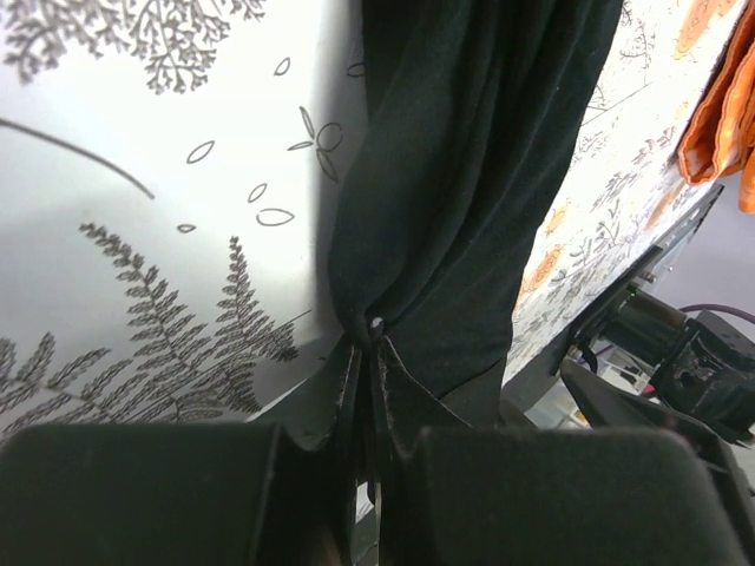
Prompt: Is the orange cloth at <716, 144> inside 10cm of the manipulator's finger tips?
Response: No.

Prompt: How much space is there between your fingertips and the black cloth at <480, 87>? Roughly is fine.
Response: 0.08m.

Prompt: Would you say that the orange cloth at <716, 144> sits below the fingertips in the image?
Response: No.

